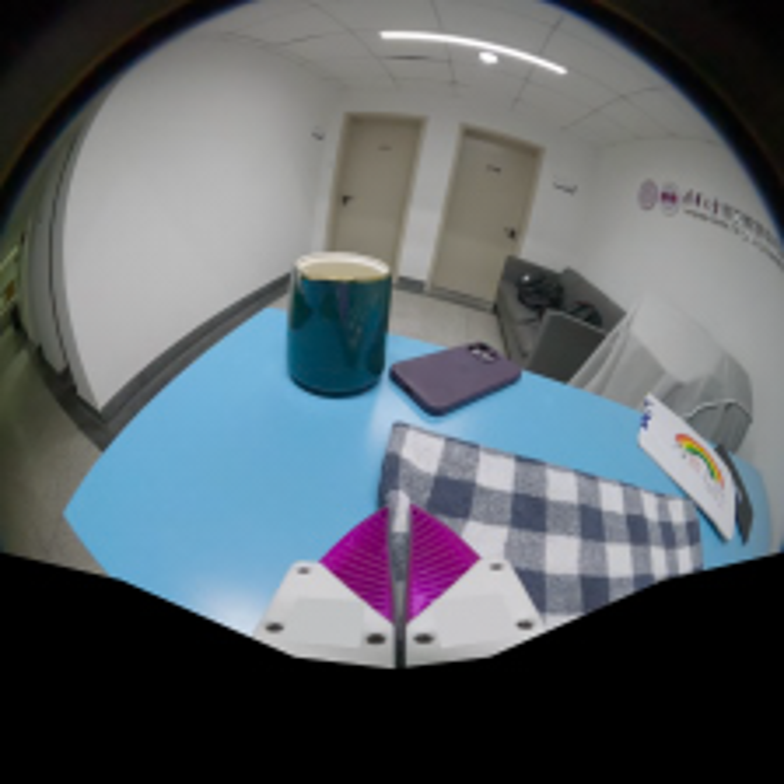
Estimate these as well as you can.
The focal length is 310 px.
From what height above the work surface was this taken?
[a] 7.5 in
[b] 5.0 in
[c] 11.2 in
[a]
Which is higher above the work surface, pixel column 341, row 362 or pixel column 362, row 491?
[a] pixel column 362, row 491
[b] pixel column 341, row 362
[b]
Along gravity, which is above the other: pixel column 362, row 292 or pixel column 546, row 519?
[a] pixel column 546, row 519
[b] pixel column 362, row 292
[b]
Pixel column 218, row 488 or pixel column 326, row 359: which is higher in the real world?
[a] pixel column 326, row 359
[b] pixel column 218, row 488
[a]
